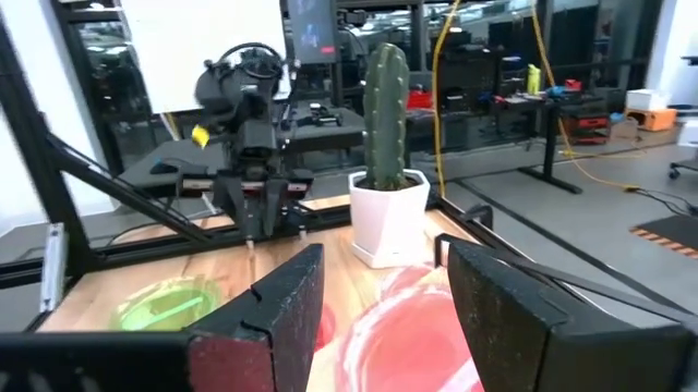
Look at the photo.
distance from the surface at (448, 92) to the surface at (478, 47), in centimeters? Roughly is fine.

34 cm

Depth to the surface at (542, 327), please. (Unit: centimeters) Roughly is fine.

It's about 6 cm away.

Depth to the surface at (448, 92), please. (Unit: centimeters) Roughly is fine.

246 cm from the camera.

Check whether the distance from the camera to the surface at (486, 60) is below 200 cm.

no

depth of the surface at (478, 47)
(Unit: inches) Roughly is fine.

93 in.

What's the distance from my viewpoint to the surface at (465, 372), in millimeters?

About 216 mm.

